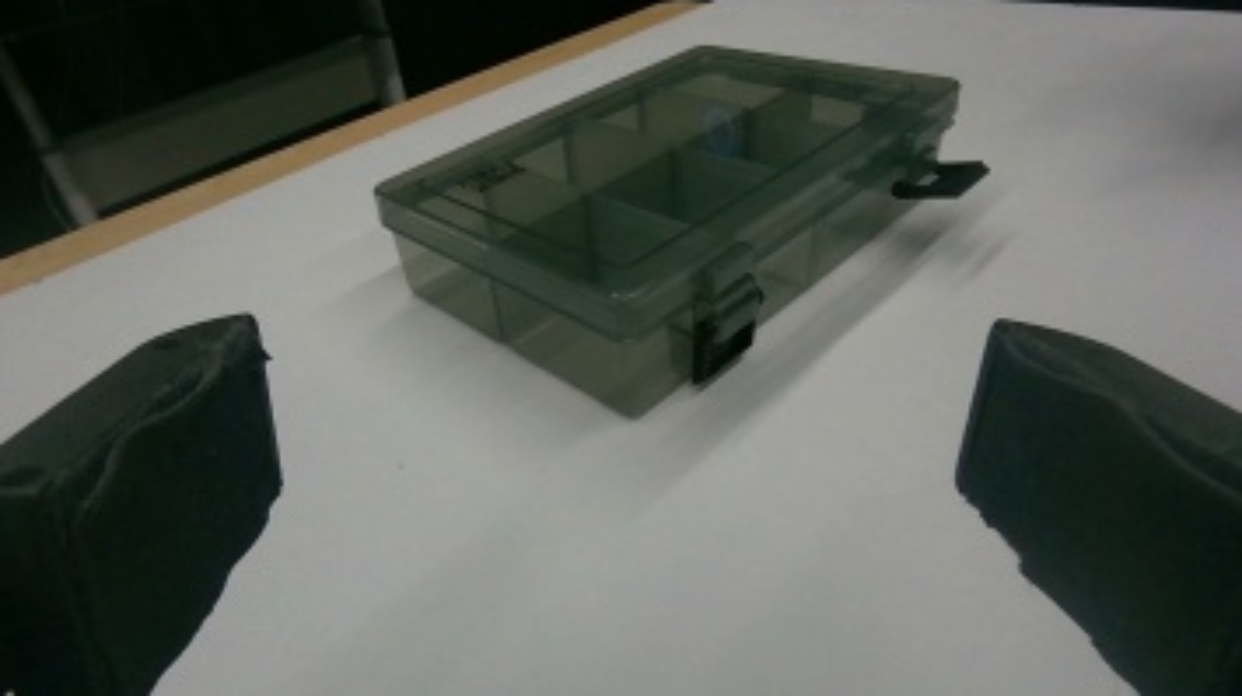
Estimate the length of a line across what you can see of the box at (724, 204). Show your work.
Actual size ≈ 21.3 cm
Edges: (462, 318), (954, 106)
Size in the image = √((954 - 462)² + (318 - 106)²) = 536 px
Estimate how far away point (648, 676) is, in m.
0.170
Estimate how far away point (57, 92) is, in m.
1.512
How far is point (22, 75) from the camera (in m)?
1.398
